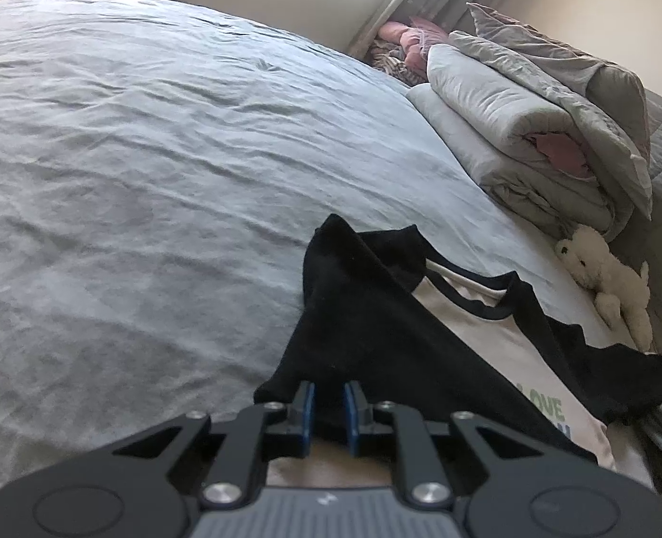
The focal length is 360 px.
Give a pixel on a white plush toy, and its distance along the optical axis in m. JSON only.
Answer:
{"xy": [612, 280], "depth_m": 0.538}

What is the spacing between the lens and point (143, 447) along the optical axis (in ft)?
0.234

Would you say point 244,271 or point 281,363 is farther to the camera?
point 244,271

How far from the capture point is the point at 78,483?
0.048 meters

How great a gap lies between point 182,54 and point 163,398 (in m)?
0.556

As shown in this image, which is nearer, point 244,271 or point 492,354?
point 244,271

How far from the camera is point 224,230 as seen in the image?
0.229 meters

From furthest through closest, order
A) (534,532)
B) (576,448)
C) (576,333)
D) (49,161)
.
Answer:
(576,333) → (576,448) → (49,161) → (534,532)

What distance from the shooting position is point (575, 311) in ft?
1.547

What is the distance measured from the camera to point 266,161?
32.4 centimetres

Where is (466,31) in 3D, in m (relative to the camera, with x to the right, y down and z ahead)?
(0.838, -1.508, 1.739)

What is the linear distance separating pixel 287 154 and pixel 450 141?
551 millimetres

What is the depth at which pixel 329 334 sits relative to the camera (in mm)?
192

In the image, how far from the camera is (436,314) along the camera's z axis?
27.0cm

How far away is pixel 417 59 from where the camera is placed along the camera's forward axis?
4.831ft

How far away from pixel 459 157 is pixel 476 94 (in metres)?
0.170

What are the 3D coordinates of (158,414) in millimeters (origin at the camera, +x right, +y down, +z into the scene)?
(-74, 60, 129)

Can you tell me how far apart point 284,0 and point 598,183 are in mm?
2012

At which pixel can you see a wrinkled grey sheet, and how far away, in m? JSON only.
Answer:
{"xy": [141, 184], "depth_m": 0.221}
